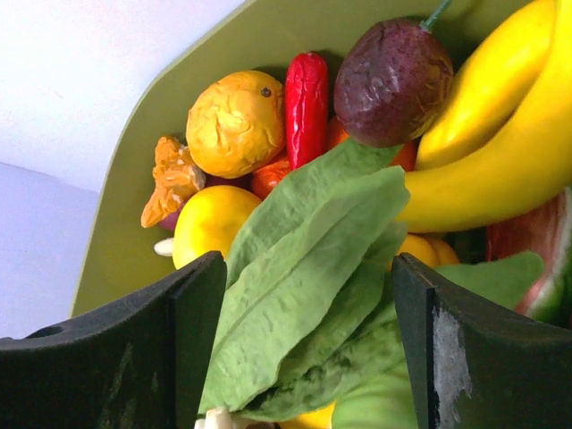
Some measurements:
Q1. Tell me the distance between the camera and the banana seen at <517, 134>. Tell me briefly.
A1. The scene depth at the banana seen at <517, 134> is 0.143m.

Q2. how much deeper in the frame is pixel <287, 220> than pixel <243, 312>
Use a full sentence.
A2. The depth offset of pixel <287, 220> relative to pixel <243, 312> is 0.029m.

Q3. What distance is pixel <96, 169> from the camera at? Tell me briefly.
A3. In camera coordinates, pixel <96, 169> has a depth of 0.549m.

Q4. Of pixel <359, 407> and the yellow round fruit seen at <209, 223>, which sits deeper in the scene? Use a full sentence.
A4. In this photo, of pixel <359, 407> and the yellow round fruit seen at <209, 223>, the more distant one is the yellow round fruit seen at <209, 223>.

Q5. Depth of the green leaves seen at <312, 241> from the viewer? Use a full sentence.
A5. From where the picture was taken, the green leaves seen at <312, 241> are about 0.159m away.

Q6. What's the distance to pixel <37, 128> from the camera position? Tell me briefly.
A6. The scene depth at pixel <37, 128> is 0.439m.

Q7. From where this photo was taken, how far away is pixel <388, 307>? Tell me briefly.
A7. The range from the camera to pixel <388, 307> is 0.157m.

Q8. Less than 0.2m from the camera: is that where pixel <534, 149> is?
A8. yes

